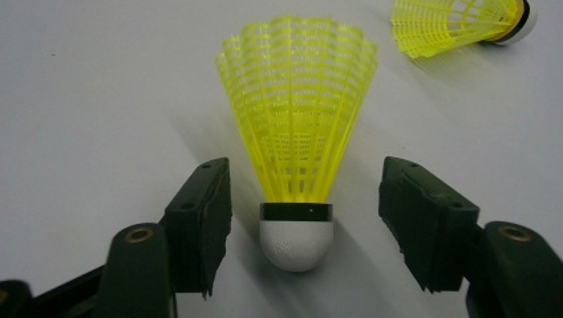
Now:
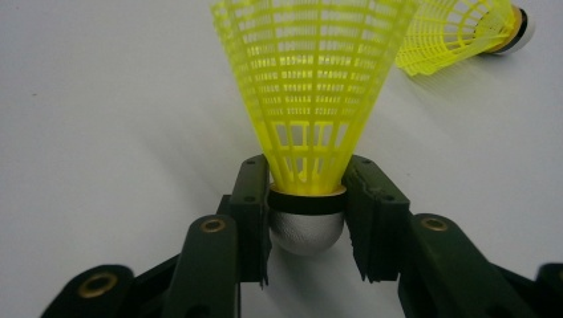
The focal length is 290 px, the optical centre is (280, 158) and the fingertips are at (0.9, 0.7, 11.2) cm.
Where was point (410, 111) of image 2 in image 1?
[410, 91]
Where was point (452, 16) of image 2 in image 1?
[456, 4]
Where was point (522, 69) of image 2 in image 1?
[523, 60]
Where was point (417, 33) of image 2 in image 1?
[421, 20]
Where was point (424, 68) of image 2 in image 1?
[425, 51]
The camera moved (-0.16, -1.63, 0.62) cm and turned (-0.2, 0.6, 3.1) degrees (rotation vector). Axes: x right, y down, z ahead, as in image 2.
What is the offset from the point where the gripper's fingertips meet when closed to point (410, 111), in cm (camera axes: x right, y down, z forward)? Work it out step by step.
Match in image 1: (410, 91)
Lens distortion: small
Corrected for the turn = (410, 91) rotated by (0.2, -0.6, -3.1) degrees = (403, 83)
Shift in y = 83 - 111 = -28 px
Pixels from centre = 83 - 158 = -75 px
Depth = (focal length * move down - pixels from centre * move ahead) / shift = (290 * (-1.63) - (-75) * 0.62) / (-28) = (-472.7 - (-46.5)) / (-28) = -426.2 / (-28) = 15.2 cm
Right of the camera = (x - centre x) * depth / focal length = (410 - 280) * 15.2 / 290 = 6.8 cm
Down from the camera = (y - centre y) * depth / focal length = (111 - 158) * 15.2 / 290 = -2.5 cm
From the fingertips = (right, down, depth) - fingertips = (6.8, -2.5, 15.2) - (0.9, 0.7, 11.2) = (5.9, -3.2, 4.0) cm
If I closed now, would that point be between the fingertips? no
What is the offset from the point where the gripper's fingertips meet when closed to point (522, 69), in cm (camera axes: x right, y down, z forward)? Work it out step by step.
Match in image 1: (523, 60)
Lens distortion: small
Corrected for the turn = (523, 60) rotated by (0.2, -0.6, -3.1) degrees = (513, 47)
Shift in y = 47 - 69 = -22 px
Pixels from centre = 47 - 158 = -111 px
Depth = (focal length * move down - pixels from centre * move ahead) / shift = (290 * (-1.63) - (-111) * 0.62) / (-22) = (-472.7 - (-68.82)) / (-22) = -403.88 / (-22) = 18.4 cm
Right of the camera: about 15.5 cm
Down from the camera: about -5.8 cm
From the fingertips = (right, down, depth) - fingertips = (15.5, -5.8, 18.4) - (0.9, 0.7, 11.2) = (14.6, -6.5, 7.2) cm
If I closed now, would that point be between the fingertips? no
